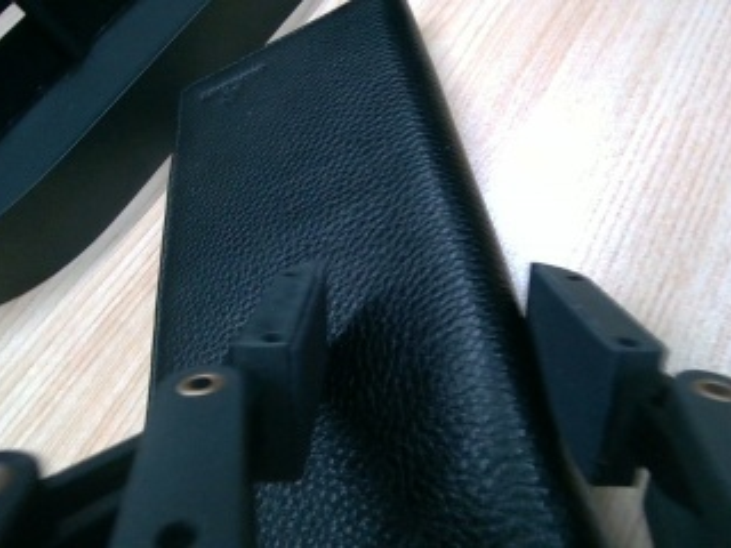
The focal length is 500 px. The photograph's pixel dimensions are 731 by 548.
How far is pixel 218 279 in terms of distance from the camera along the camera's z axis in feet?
0.417

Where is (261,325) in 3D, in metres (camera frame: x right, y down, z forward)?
(-0.016, 0.008, 0.077)

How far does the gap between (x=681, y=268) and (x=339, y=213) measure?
0.078 meters

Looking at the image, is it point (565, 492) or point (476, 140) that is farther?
point (476, 140)

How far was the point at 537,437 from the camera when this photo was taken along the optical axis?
0.249 ft

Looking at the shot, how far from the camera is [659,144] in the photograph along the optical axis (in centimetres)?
12.3

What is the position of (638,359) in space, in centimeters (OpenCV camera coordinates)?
(3.6, 1.1, 6.4)

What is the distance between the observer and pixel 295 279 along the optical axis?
93 millimetres

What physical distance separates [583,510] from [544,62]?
132 millimetres

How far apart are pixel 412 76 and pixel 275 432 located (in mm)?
107

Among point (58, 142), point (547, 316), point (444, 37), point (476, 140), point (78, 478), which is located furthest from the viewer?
point (58, 142)

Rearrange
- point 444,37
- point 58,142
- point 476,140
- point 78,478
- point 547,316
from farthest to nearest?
point 58,142 → point 444,37 → point 476,140 → point 547,316 → point 78,478

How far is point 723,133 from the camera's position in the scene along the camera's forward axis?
0.117 metres

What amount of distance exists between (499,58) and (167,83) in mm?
129

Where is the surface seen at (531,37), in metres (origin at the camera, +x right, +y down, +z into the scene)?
(0.055, -0.078, 0.161)

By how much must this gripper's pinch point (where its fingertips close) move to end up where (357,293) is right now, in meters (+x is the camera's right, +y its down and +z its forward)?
(-0.014, -0.004, -0.011)

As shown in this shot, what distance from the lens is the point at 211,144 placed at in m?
0.169

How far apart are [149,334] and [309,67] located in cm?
10.3

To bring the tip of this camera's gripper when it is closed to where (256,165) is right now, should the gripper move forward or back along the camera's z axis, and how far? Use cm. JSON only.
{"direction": "forward", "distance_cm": 3.7}

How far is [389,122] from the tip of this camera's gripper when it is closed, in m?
0.051

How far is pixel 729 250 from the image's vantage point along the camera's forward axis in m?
0.104

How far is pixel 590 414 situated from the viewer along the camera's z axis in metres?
0.070

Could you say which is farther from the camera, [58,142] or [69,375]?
[58,142]

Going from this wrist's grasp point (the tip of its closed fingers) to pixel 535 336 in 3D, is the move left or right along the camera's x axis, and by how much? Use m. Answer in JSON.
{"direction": "right", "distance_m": 0.018}

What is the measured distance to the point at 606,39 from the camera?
148mm

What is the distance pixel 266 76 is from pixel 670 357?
152mm

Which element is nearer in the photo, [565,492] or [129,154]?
[565,492]
